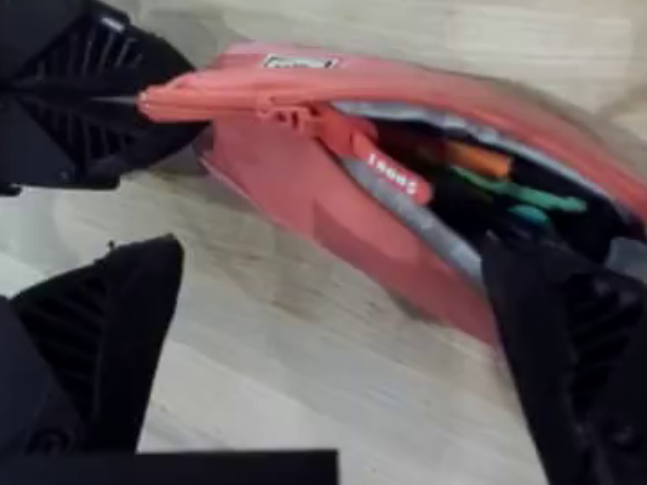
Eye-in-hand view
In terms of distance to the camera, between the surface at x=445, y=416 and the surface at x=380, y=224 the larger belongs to the surface at x=445, y=416.
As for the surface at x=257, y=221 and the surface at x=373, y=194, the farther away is the surface at x=257, y=221.
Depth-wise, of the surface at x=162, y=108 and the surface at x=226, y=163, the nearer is the surface at x=162, y=108.
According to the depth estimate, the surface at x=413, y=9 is 31 cm from the camera.
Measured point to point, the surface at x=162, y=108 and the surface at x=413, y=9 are 13 cm apart.
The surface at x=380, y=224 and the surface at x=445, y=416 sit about 12 cm from each other.
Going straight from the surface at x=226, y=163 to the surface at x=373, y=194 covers 10 cm.
